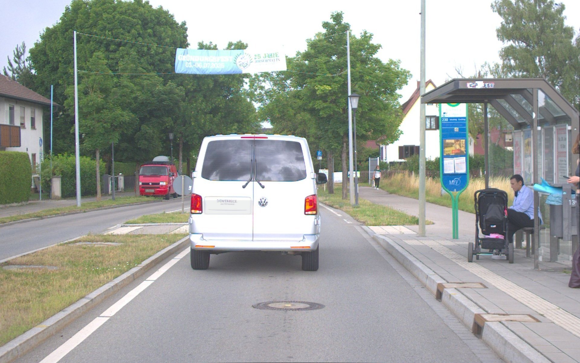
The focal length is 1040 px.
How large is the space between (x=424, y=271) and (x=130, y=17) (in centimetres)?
5507

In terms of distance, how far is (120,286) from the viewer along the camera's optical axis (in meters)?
12.1

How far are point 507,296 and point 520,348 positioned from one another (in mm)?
3123

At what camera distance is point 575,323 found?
30.6ft

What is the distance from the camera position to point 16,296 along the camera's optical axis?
38.4 feet

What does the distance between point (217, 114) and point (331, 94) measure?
25649mm

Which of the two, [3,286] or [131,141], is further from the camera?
[131,141]

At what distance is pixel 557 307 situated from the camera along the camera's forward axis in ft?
33.6

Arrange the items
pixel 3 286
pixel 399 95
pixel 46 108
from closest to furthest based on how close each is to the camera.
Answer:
pixel 3 286, pixel 399 95, pixel 46 108

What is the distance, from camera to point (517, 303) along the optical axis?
34.4ft

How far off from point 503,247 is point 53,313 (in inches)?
290

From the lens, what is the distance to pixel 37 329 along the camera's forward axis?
891 centimetres

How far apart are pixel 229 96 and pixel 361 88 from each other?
23.7 metres

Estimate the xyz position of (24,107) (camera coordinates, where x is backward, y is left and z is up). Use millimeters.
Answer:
(-60739, 15444, 4069)

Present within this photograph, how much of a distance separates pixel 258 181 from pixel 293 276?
4.86ft

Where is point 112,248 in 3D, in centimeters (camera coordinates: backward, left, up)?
(-1843, 312, -125)

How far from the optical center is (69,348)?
28.1ft

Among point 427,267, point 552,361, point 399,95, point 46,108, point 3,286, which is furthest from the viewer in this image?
point 46,108

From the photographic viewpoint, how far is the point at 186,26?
71147 millimetres

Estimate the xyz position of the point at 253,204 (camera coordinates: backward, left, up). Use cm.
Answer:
(-1389, 46, -35)

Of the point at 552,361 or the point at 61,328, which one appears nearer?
the point at 552,361

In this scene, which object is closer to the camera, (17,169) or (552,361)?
(552,361)

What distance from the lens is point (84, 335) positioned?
919cm
